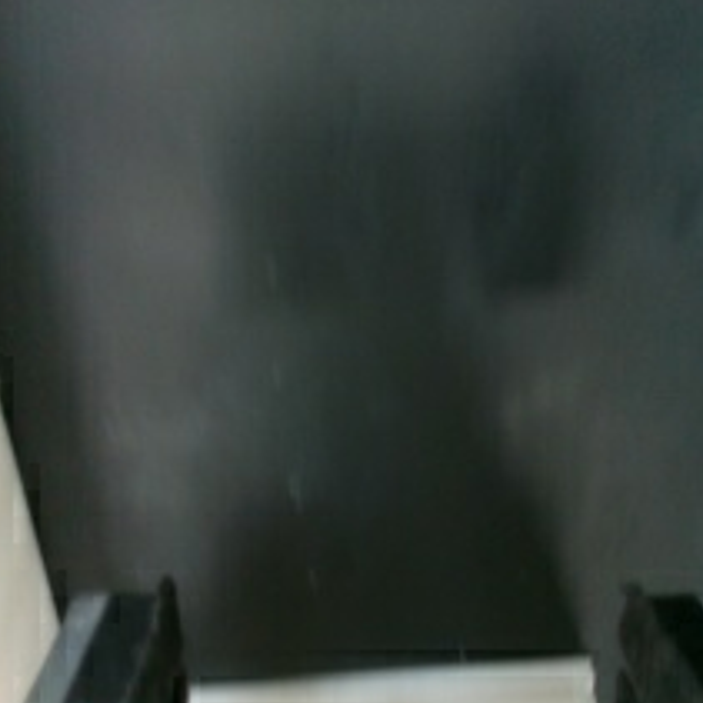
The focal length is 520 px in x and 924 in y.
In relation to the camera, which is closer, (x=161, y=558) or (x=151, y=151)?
(x=151, y=151)

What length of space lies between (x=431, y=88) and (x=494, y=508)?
58mm

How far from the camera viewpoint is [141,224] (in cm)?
9.7

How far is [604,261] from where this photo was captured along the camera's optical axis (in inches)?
4.00

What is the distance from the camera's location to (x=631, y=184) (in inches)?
3.81

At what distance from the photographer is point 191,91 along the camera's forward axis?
9.0 centimetres

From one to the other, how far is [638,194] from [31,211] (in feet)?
0.36

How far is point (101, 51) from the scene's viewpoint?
88 millimetres

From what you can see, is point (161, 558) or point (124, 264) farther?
point (161, 558)

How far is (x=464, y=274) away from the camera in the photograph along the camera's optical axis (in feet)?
0.34

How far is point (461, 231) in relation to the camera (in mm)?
99

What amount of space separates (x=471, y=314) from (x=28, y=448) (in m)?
0.09

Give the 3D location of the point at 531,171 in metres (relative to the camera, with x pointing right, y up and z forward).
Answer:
(0.033, 0.019, 0.096)

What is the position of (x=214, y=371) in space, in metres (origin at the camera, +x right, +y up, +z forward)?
(-0.028, -0.002, 0.107)

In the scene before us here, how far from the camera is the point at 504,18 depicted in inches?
3.41

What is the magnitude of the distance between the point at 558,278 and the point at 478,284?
1.6 cm

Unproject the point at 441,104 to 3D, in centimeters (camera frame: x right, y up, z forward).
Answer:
(1.6, 2.4, 9.1)

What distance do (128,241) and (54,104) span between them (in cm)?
1.7

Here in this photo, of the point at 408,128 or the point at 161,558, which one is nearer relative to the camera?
the point at 408,128

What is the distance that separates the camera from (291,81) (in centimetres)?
9.0

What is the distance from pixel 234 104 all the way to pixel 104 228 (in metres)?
0.03
